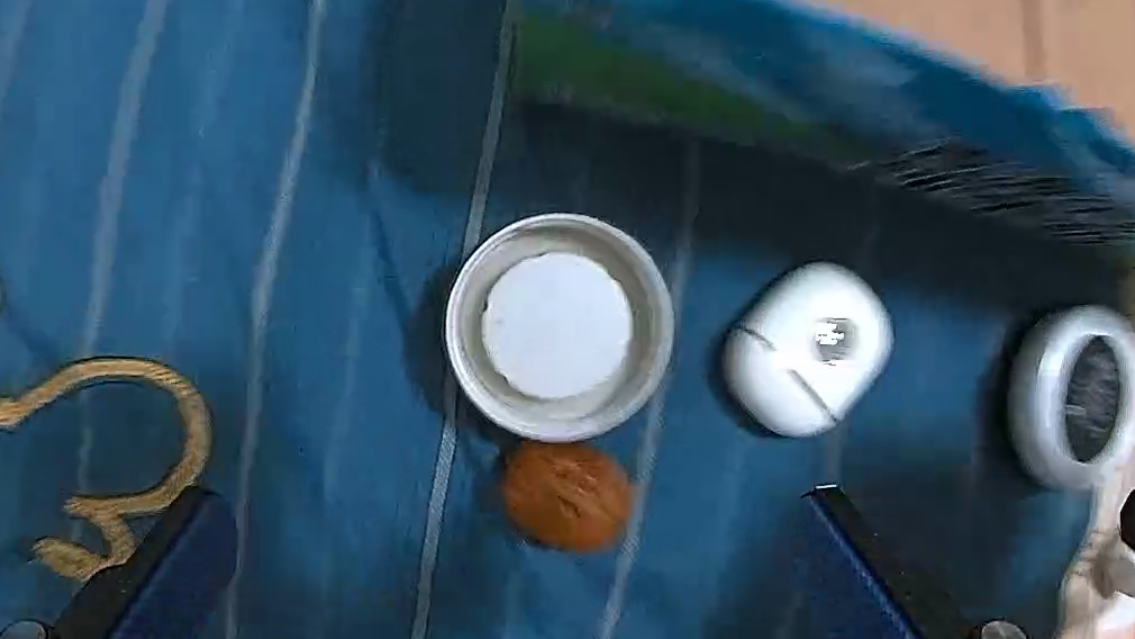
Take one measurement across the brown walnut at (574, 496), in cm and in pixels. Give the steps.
Real size ≈ 4.2 cm
Edges: (499, 484), (632, 506)
Size in the image = √((632 − 499)² + (506 − 484)²) = 135 px
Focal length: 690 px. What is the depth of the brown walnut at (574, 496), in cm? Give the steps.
Distance = focal length × real size ÷ size in the image = 690 × 4.2 ÷ 135 = 21.5 cm
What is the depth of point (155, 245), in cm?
21.8
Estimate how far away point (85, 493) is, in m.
0.217
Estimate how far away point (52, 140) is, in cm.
21.6
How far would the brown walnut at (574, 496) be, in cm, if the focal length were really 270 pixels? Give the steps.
Distance = focal length × real size ÷ size in the image = 270 × 4.2 ÷ 135 = 8.4 cm
